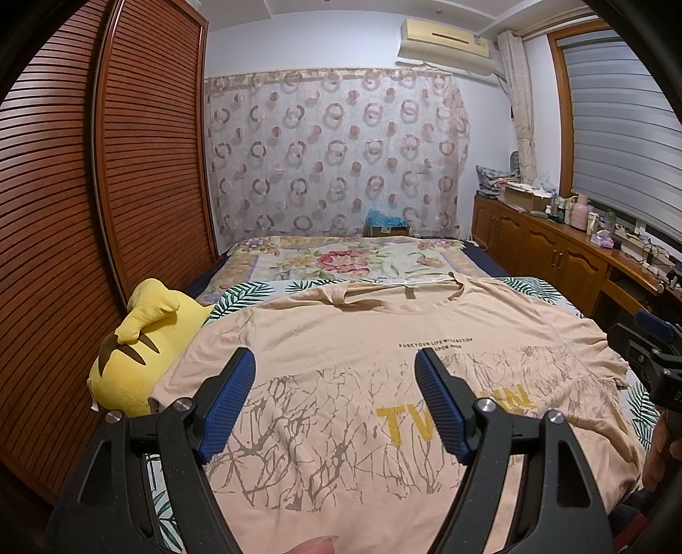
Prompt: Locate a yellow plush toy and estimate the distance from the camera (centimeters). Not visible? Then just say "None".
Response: <141, 341>, 45 cm

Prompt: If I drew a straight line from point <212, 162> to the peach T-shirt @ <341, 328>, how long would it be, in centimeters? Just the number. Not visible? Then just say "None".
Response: 217

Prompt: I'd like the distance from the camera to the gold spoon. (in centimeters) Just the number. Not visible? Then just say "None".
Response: None

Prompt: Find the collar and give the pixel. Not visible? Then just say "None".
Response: <362, 294>

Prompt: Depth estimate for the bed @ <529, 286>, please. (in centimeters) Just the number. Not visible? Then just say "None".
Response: 43

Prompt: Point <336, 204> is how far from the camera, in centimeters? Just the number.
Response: 208

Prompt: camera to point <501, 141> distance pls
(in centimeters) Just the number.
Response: 180

